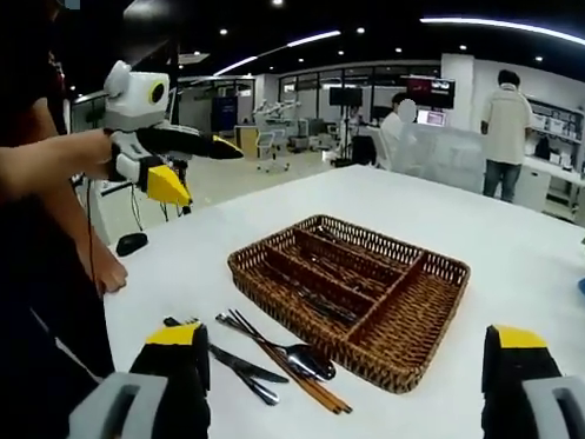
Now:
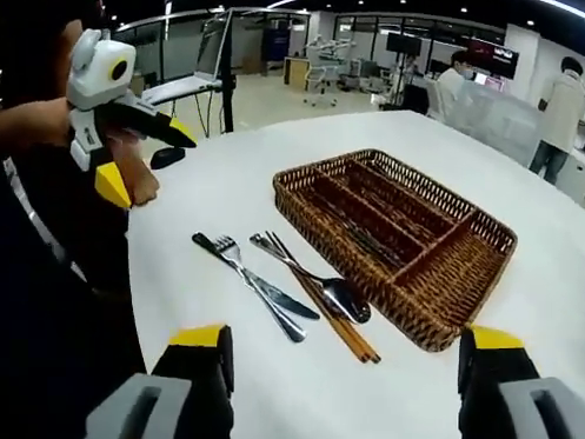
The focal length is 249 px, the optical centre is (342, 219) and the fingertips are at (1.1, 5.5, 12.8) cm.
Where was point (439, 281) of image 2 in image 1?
[398, 328]
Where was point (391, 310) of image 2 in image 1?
[352, 364]
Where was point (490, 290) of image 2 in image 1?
[445, 326]
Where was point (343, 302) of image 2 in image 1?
[307, 364]
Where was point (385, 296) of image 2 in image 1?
[344, 352]
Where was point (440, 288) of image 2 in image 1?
[400, 334]
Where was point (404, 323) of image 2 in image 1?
[367, 373]
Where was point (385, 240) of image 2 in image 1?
[339, 301]
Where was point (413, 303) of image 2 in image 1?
[369, 355]
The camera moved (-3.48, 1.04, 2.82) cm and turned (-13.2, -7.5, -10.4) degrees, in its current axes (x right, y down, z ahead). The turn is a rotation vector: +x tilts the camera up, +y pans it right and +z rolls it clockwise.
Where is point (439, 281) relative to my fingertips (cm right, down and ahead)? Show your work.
Match in image 1: (398, 328)
Lens distortion: too large to triangulate
Estimated depth ≈ 33.1 cm
Right of the camera ≈ 14.0 cm
Down from the camera ≈ 9.0 cm
From the fingertips = (right, down, depth) − fingertips = (14.0, 9.0, 33.1) − (1.1, 5.5, 12.8) = (12.9, 3.5, 20.3) cm
Between the fingers? no
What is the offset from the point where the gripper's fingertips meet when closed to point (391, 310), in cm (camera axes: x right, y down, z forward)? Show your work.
Match in image 1: (352, 364)
Lens distortion: too large to triangulate
Estimated depth ≈ 27.7 cm
Right of the camera ≈ 5.8 cm
Down from the camera ≈ 10.8 cm
From the fingertips = (right, down, depth) − fingertips = (5.8, 10.8, 27.7) − (1.1, 5.5, 12.8) = (4.7, 5.3, 14.9) cm
Between the fingers? no
